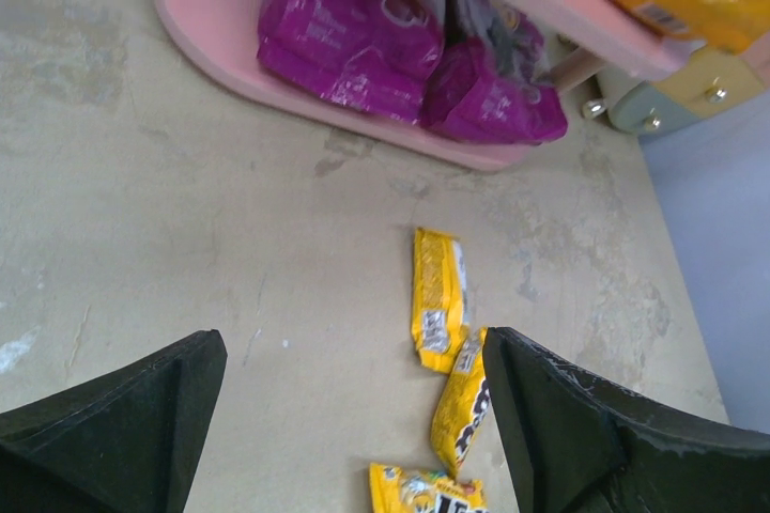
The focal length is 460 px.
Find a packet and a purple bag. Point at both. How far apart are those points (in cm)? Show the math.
Packet: pixel (407, 491), depth ≈ 32.0 cm
Purple bag: pixel (354, 48), depth ≈ 33.4 cm
Gap in the image plane ≈ 31.8 cm
Depth gap = 33.4 - 32.0 = 1.4 cm
Total distance = sqrt(gap in the image plane^2 + depth gap^2) = sqrt(31.8^2 + 1.4^2) = 31.8 cm
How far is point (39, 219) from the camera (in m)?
0.266
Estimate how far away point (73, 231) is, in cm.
27.4
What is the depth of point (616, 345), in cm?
53.9
